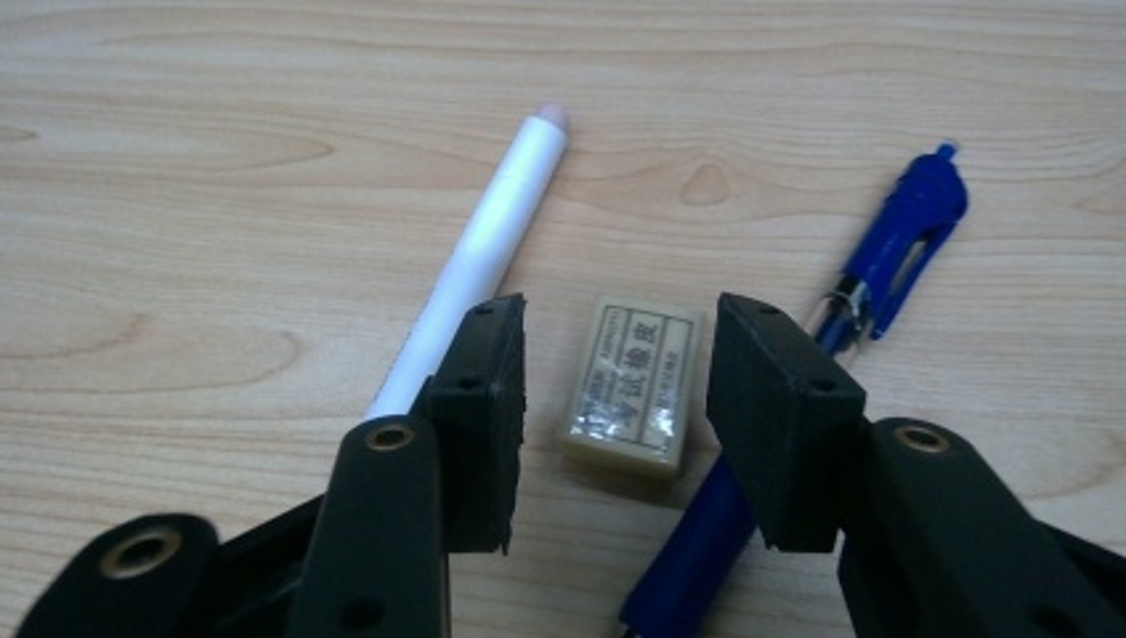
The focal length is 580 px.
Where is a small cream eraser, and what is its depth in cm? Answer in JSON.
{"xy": [636, 386], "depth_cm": 10.7}
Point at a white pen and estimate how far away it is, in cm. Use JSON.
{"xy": [479, 267], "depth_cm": 12.7}
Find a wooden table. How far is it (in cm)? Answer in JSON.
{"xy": [200, 160], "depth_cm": 16.7}
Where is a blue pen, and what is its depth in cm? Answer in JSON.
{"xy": [890, 251], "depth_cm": 12.1}
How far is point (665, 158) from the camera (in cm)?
15.4
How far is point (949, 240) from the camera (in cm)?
13.4
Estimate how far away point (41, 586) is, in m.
0.11
